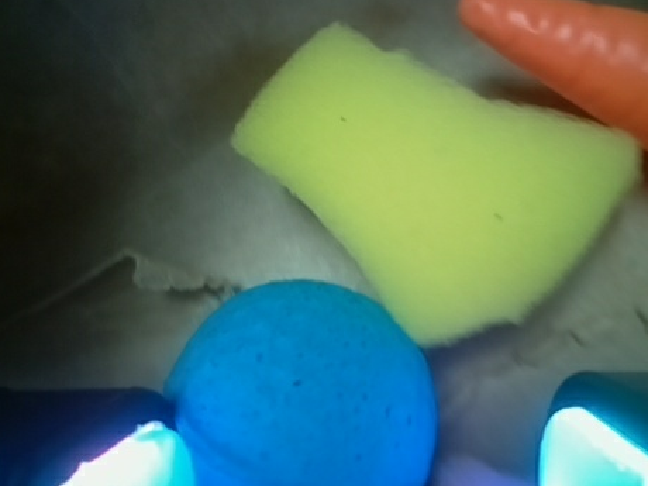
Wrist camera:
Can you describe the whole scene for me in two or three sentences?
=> A blue ball sits near the bottom between two dark gripper fingers with bright, glowing tips. Beside it is a yellow-green, sponge-like piece, and an orange, carrot-like object pokes in from the upper right. They all rest on a scuffed, greyish surface that gets darker toward the left.
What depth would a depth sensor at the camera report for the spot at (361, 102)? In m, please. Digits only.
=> 0.073
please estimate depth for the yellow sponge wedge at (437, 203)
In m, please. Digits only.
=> 0.071
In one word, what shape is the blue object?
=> Round
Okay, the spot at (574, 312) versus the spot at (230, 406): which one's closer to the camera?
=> spot at (230, 406)
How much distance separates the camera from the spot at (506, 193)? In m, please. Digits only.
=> 0.069
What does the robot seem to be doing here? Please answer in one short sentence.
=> It seems to be reaching for or grasping an object between its gripper fingers.
